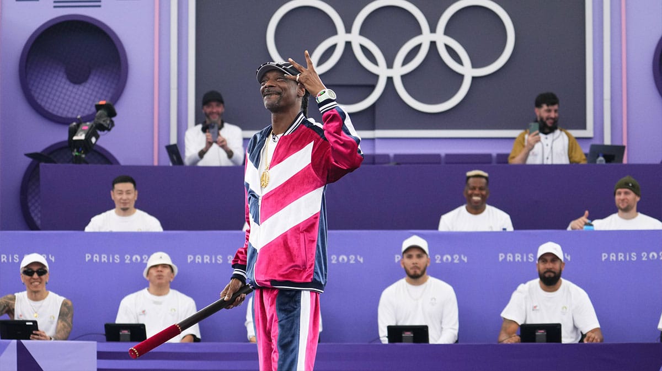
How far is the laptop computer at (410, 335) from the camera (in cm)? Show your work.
Opposite edges: (386, 334), (428, 334)
Physical size: about 29.1 cm
Apparent size = 428 - 386 = 42 px
Focal length: about 1870 px
Depth = focal length * physical size / apparent size = 1870 * 29.1 / 42 = 1295.6 cm
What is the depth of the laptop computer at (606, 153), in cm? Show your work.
Opposite edges: (587, 154), (624, 153)
Physical size: about 36.1 cm
Apparent size = sqrt((624 - 587)^2 + (154 - 153)^2) = 37 px
Depth = focal length * physical size / apparent size = 1870 * 36.1 / 37 = 1824.5 cm
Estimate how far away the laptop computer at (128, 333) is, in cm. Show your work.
Opposite edges: (104, 332), (146, 332)
Physical size: about 30.0 cm
Apparent size = 146 - 104 = 42 px
Depth = focal length * physical size / apparent size = 1870 * 30.0 / 42 = 1335.7 cm
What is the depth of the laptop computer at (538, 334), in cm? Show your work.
Opposite edges: (519, 333), (561, 333)
Physical size: about 29.3 cm
Apparent size = 561 - 519 = 42 px
Depth = focal length * physical size / apparent size = 1870 * 29.3 / 42 = 1304.5 cm
